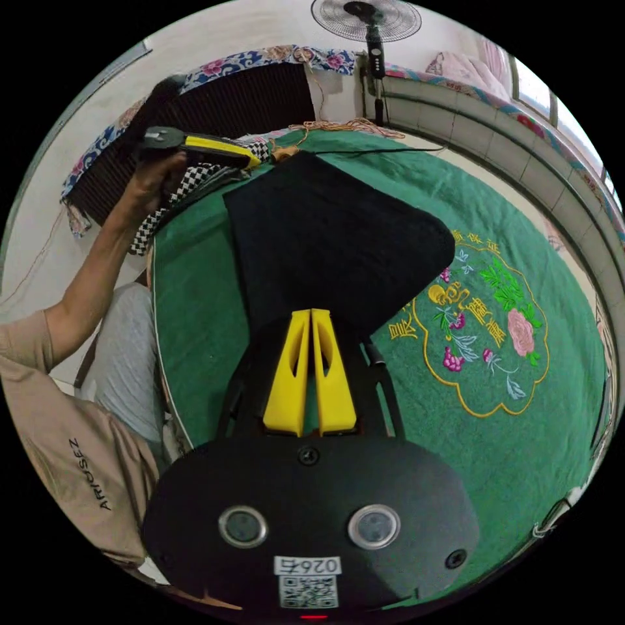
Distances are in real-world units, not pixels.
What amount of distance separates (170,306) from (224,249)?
136 millimetres

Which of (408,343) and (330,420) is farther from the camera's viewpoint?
(408,343)

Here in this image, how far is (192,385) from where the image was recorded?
197 mm

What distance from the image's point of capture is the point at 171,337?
0.229 meters

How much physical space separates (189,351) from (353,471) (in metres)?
0.257

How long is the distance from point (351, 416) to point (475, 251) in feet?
1.030

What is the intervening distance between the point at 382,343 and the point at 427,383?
0.222ft

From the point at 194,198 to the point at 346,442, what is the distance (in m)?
0.602

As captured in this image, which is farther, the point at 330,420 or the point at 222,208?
the point at 222,208

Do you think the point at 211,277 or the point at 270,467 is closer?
the point at 270,467

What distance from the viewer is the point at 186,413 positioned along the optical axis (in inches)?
7.24

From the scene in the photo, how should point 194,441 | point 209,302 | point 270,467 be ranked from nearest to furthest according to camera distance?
point 270,467, point 194,441, point 209,302

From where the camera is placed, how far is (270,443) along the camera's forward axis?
4.7 cm

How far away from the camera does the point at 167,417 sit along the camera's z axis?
0.605 ft

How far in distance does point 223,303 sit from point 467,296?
0.332m

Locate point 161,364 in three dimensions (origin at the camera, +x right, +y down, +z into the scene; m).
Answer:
(-0.234, 0.073, 0.213)

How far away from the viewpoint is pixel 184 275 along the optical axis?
0.900 ft

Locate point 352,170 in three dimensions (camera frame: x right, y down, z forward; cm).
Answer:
(8.5, -33.4, 34.0)

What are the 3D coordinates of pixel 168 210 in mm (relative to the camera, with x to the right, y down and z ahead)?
(-396, -283, 348)

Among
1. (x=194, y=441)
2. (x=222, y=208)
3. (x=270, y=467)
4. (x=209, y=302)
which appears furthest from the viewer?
(x=222, y=208)

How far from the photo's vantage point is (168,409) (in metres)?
0.189

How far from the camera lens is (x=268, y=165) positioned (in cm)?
40.7

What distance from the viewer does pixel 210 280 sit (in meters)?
0.257
